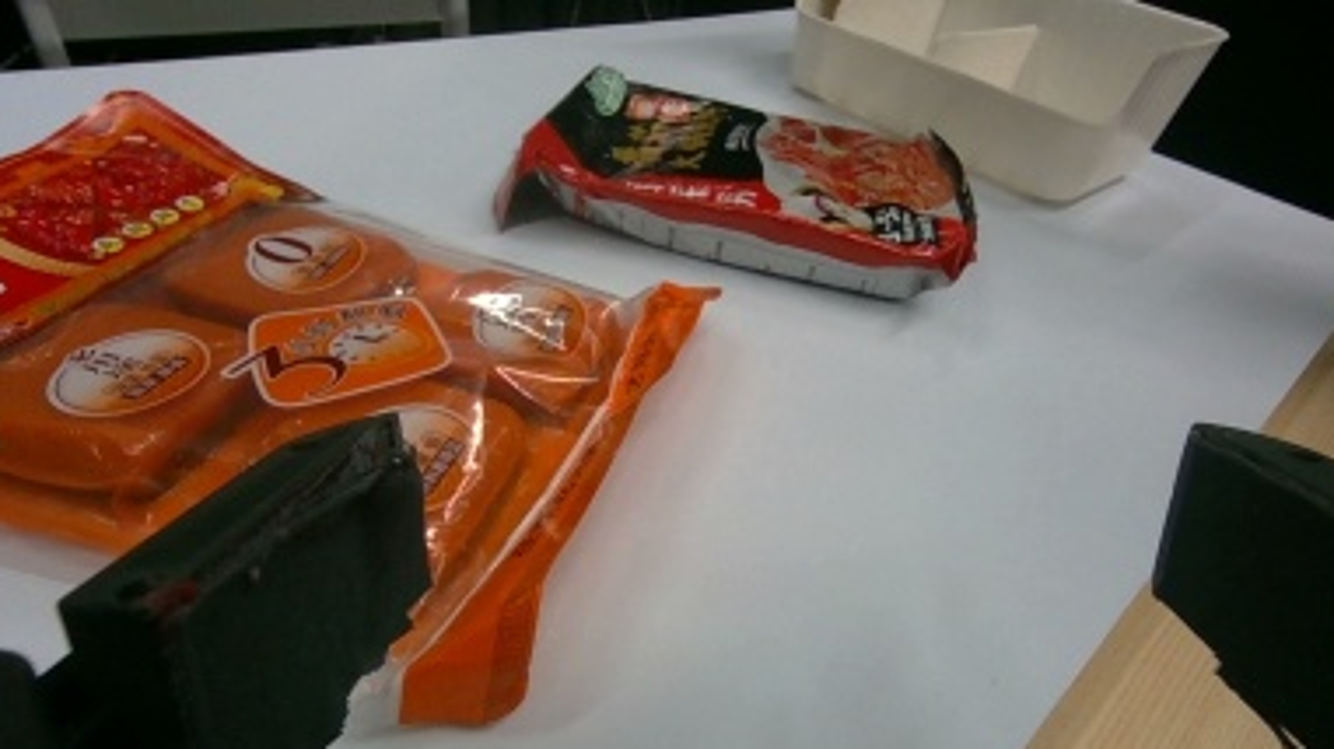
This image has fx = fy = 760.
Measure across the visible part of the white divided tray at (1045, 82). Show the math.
Real size ≈ 21.1 cm
Edges: (824, 101), (1181, 101)
Size in the image = 1181 - 824 = 357 px
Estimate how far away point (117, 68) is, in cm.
37.8
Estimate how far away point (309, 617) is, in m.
0.07
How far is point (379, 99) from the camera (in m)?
0.40
